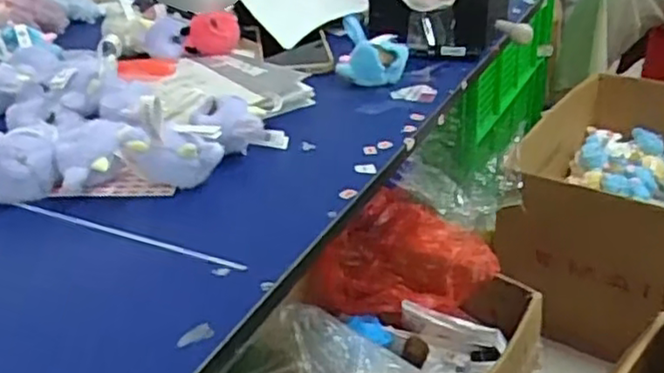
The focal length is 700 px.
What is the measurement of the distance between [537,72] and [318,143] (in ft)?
3.56

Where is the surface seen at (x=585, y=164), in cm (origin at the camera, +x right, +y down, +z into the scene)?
(49.9, -4.4, 134.8)

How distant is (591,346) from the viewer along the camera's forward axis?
1.08 meters

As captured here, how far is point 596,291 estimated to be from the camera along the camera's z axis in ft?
3.45

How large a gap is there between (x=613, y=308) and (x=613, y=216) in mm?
164

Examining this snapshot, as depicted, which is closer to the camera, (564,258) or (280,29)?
(280,29)

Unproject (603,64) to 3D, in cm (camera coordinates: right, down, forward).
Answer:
(61.8, -27.9, 154.6)

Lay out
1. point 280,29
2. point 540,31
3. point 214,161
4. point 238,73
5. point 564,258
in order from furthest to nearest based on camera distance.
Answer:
point 540,31, point 564,258, point 280,29, point 238,73, point 214,161

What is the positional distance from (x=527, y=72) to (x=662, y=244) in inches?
24.56

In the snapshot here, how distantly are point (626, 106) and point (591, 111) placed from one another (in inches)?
2.67

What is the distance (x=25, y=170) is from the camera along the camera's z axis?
0.51 m

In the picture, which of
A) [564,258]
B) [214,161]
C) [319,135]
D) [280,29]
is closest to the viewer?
[214,161]

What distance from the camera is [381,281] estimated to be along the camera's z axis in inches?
38.78

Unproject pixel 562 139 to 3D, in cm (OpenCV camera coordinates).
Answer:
(44.6, -9.2, 132.3)

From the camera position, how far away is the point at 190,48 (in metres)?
0.76

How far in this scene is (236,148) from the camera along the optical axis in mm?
574

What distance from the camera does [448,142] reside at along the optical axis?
48.18 inches

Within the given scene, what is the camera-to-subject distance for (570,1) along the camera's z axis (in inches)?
91.23

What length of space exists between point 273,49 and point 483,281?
0.40 m

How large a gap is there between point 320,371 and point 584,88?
35.30 inches

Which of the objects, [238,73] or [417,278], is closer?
[238,73]

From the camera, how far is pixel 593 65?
1.53 meters
